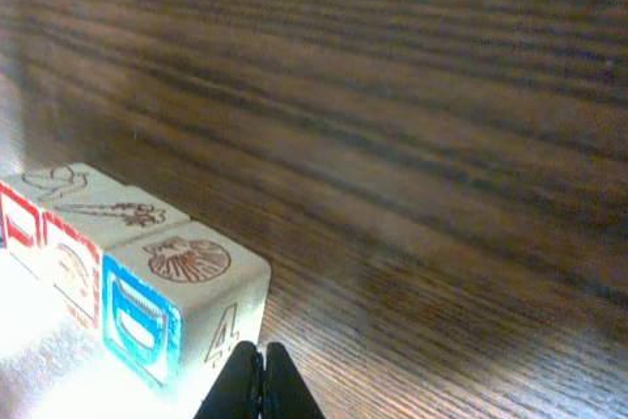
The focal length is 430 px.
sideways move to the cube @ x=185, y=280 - Left: 17 millimeters
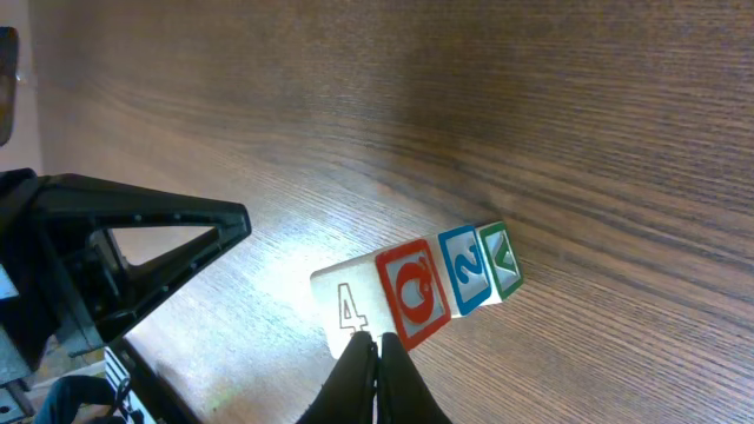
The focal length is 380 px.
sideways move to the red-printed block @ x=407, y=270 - Right: 10 millimeters
